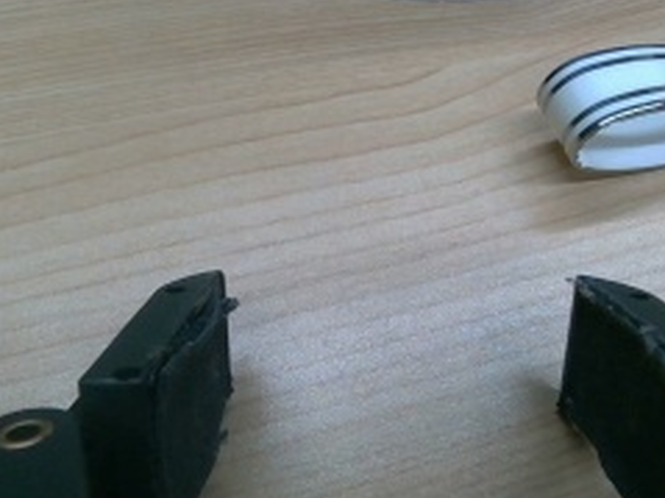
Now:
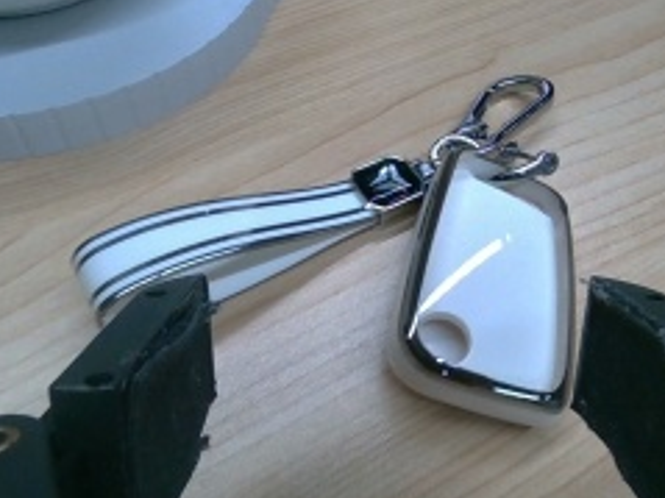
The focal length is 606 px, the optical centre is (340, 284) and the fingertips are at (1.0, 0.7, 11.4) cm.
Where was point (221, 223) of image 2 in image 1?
out of view
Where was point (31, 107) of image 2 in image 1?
out of view
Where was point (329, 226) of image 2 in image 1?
out of view
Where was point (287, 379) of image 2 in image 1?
out of view
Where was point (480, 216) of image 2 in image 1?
out of view
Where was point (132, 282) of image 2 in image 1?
[620, 109]
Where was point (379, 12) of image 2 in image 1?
out of view
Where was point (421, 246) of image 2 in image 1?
out of view
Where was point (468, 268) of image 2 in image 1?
out of view
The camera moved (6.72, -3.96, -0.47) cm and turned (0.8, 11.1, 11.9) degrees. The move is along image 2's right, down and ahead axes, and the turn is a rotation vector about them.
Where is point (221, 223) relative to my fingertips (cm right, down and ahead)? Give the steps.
Same point in image 1: out of view, so can't triangulate
Depth by eye: about 13.8 cm
Right of the camera = (x - centre x) * depth / focal length = (221 - 340) * 13.8 / 606 = -2.7 cm
Down from the camera = (y - centre y) * depth / focal length = (223 - 284) * 13.8 / 606 = -1.4 cm
From the fingertips = (right, down, depth) - fingertips = (-2.7, -1.4, 13.8) - (1.0, 0.7, 11.4) = (-3.7, -2.1, 2.4) cm
Between the fingers? no
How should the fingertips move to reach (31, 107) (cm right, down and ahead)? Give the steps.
Same point in image 1: out of view, so can't triangulate
Depth by eye: about 16.1 cm
Right of the camera = (x - centre x) * depth / focal length = (31 - 340) * 16.1 / 606 = -8.2 cm
Down from the camera = (y - centre y) * depth / focal length = (107 - 284) * 16.1 / 606 = -4.7 cm
From the fingertips = (right, down, depth) - fingertips = (-8.2, -4.7, 16.1) - (1.0, 0.7, 11.4) = (-9.2, -5.4, 4.7) cm
Between the fingers? no
